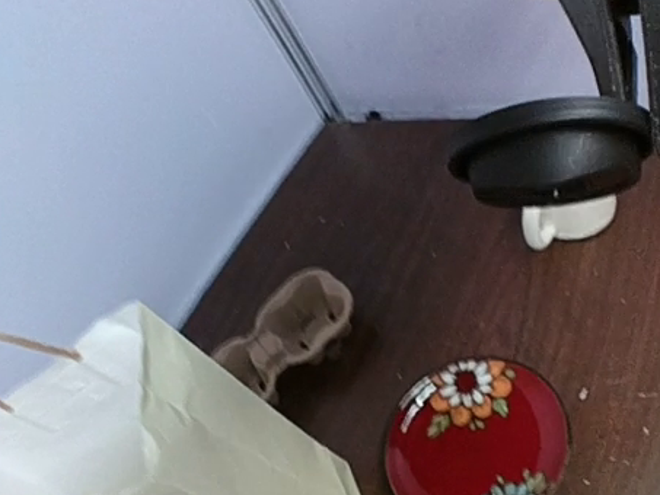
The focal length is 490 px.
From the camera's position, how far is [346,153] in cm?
76.1

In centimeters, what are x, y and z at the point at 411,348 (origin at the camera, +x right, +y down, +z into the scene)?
(8.2, 10.1, 47.9)

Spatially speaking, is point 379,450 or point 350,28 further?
point 350,28

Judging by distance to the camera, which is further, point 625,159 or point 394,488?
point 394,488

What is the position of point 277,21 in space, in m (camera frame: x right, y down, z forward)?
(-0.086, -0.383, 0.767)

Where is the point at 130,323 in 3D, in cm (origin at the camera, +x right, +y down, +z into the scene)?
(-11.4, 4.3, 26.2)

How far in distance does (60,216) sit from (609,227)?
63.9 centimetres

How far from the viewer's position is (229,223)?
29.93 inches

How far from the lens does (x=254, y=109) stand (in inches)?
30.49

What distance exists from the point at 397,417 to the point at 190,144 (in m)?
0.486

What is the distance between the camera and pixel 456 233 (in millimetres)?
550

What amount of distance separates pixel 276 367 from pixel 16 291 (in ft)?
1.109

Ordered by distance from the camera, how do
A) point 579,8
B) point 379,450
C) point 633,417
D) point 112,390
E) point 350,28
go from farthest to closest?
point 350,28 > point 379,450 > point 633,417 > point 112,390 > point 579,8

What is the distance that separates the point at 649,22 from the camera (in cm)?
13.7

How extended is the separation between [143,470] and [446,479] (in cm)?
27.7

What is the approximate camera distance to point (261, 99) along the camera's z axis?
78.2cm

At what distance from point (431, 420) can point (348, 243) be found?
0.270 metres

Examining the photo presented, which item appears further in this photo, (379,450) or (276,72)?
(276,72)

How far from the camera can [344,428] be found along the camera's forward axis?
0.450 m

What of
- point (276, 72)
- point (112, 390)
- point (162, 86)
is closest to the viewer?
point (112, 390)

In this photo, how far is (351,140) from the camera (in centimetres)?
77.8

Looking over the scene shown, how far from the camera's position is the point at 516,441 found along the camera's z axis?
14.23 inches

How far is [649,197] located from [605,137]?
391 mm
